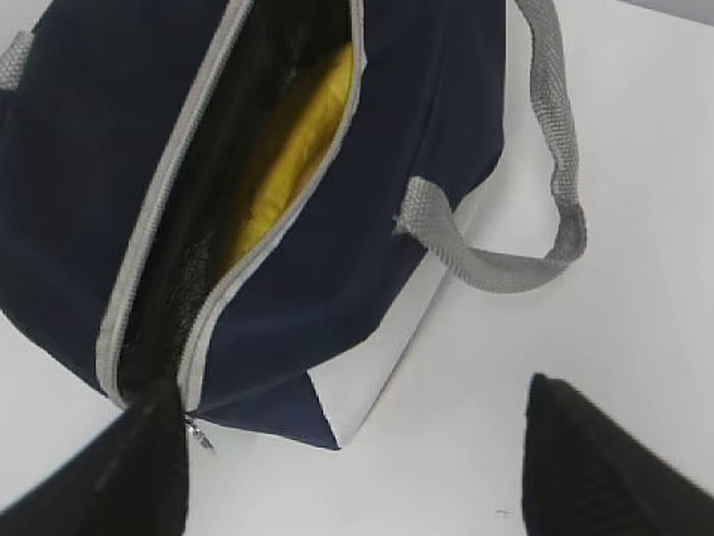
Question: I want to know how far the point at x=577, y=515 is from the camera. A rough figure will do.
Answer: The camera is separated from the point at x=577, y=515 by 0.10 m.

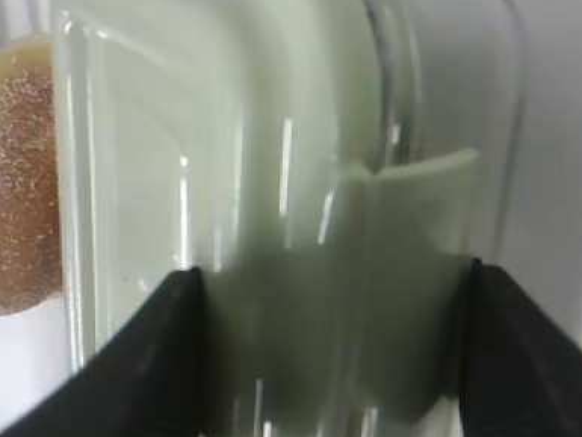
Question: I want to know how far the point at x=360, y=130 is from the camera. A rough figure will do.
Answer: The camera is separated from the point at x=360, y=130 by 0.09 m.

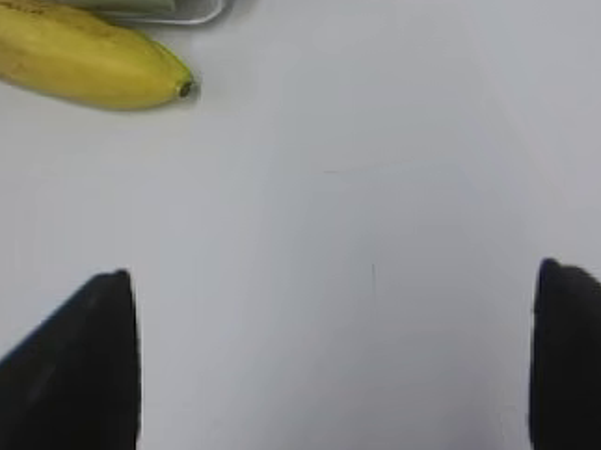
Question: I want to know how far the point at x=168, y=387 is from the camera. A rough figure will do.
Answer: The camera is separated from the point at x=168, y=387 by 0.35 m.

